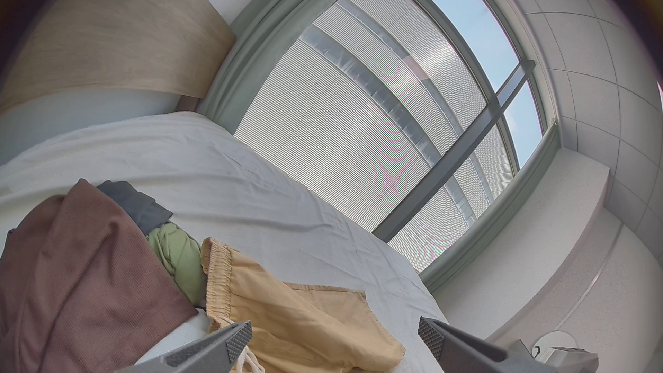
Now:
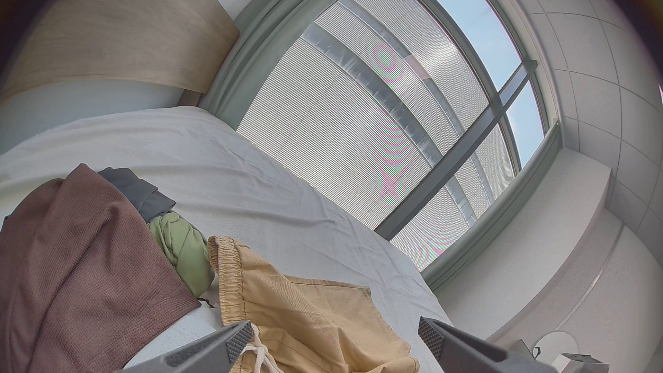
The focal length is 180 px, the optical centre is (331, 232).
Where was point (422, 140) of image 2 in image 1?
[421, 140]
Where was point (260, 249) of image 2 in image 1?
[255, 256]
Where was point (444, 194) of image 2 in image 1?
[443, 194]
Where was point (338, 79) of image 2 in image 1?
[335, 81]
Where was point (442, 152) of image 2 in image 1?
[441, 152]
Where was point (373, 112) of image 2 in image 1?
[370, 113]
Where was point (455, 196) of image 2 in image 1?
[454, 196]
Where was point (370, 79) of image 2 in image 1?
[367, 80]
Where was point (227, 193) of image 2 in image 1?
[224, 200]
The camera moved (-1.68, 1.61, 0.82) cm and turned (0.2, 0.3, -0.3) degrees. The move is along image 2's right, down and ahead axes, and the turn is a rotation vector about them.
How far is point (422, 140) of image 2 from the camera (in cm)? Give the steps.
Same point in image 1: (421, 140)
Lens distortion: too large to triangulate
Estimated depth ≈ 120.1 cm
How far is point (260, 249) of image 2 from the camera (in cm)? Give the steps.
Same point in image 1: (255, 256)
Lens distortion: small
Without the rotation = (255, 256) rotated by (-0.2, -0.3, 0.3) degrees = (254, 256)
Shift in y = 256 - 249 = 7 px, too small to triangulate
Estimated depth ≈ 36.4 cm
